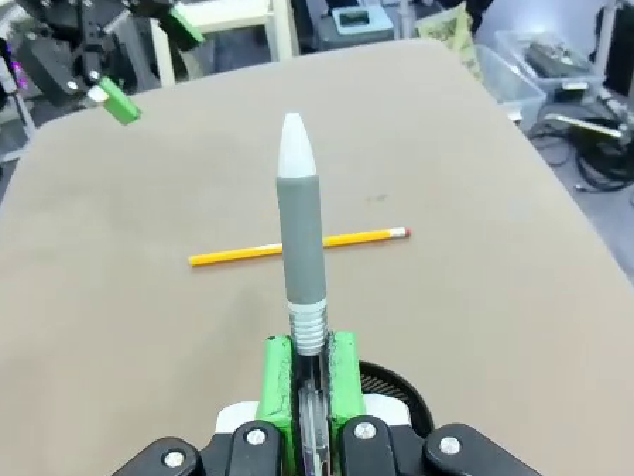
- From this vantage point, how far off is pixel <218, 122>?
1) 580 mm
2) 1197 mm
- 1
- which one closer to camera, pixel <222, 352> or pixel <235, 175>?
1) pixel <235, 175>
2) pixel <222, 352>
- 2
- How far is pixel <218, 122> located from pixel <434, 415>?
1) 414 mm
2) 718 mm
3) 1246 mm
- 1
